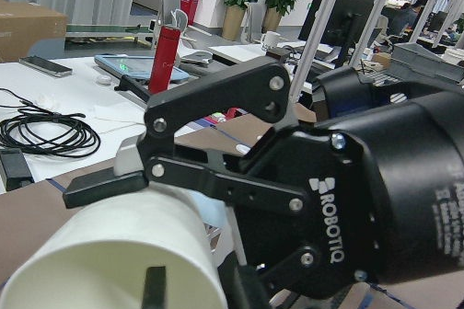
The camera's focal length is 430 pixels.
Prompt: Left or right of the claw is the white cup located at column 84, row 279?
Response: left

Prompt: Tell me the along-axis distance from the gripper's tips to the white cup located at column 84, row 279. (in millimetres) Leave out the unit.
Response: 13

